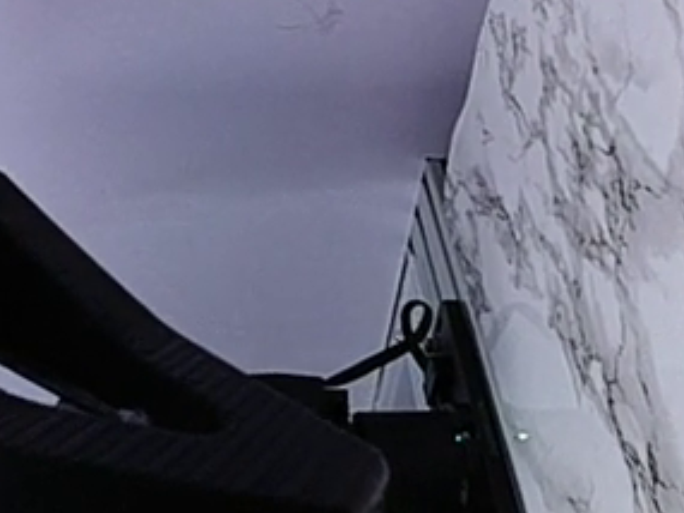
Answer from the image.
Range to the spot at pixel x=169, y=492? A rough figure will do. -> Roughly 62 mm.
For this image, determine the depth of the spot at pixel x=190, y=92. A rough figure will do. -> Roughly 523 mm.
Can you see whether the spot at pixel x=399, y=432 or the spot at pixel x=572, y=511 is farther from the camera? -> The spot at pixel x=399, y=432.
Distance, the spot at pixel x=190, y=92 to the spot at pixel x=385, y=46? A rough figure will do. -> Roughly 128 mm.
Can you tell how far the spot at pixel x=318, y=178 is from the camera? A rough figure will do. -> Roughly 578 mm.
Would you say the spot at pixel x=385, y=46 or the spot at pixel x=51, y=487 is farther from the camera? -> The spot at pixel x=385, y=46.
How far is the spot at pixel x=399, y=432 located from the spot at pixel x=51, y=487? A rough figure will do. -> Roughly 360 mm.
